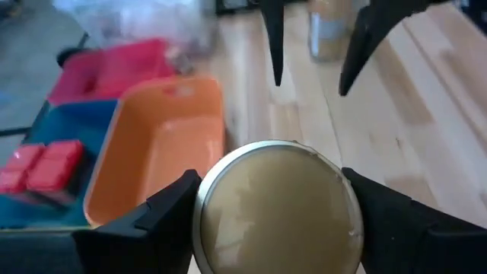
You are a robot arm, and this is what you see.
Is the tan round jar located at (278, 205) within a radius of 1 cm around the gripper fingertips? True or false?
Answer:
false
